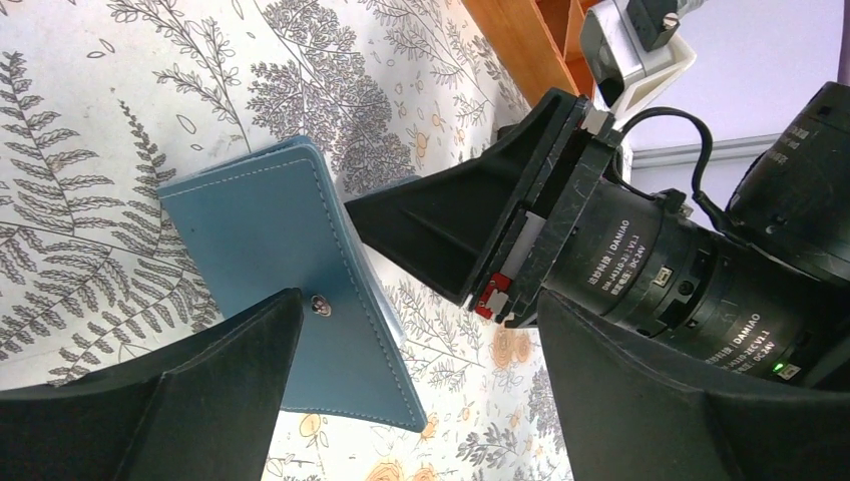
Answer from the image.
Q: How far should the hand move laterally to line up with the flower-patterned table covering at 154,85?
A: About 100 millimeters left, I think.
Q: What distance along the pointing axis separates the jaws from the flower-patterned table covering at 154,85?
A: Roughly 66 millimeters.
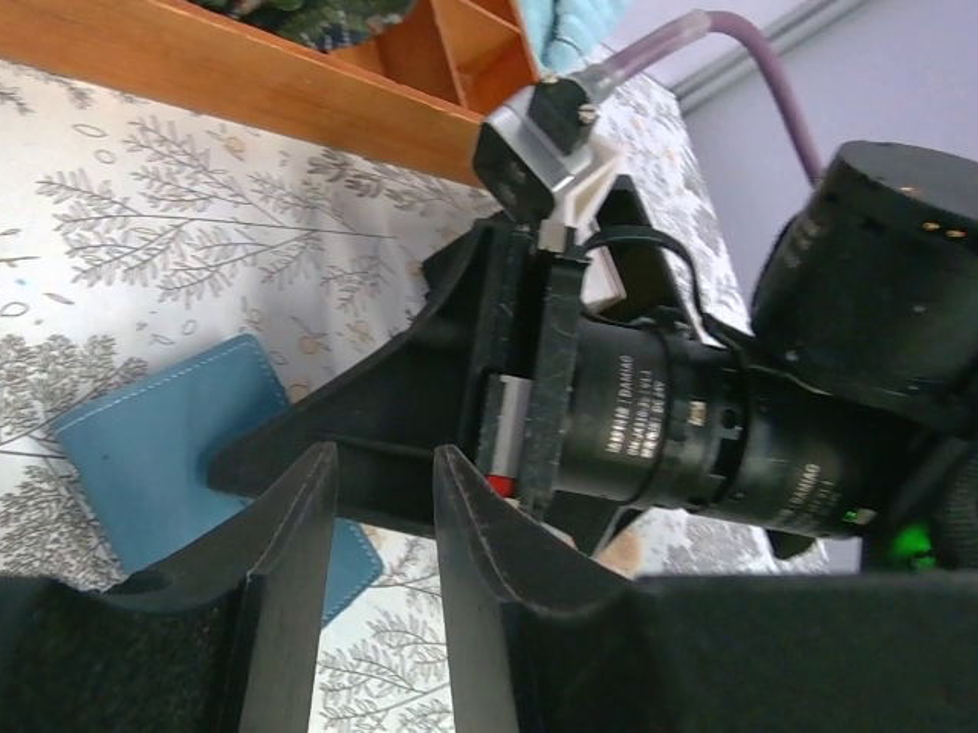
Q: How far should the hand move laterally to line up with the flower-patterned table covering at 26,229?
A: About 123 millimeters left, I think.
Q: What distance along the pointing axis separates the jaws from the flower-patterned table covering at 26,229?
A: Roughly 97 millimeters.
